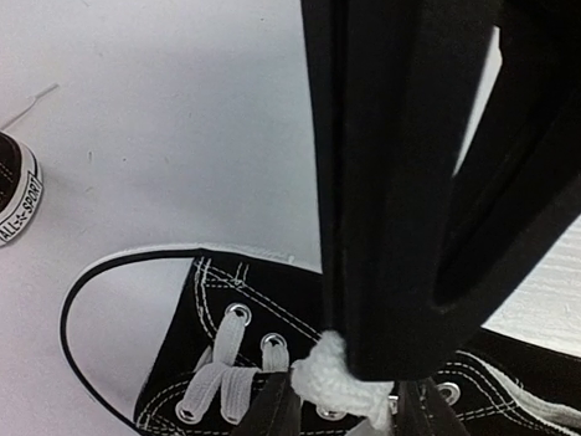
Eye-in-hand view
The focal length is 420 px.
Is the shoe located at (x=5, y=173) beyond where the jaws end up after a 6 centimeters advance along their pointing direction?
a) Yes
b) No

a

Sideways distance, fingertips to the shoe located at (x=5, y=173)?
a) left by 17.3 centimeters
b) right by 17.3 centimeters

a

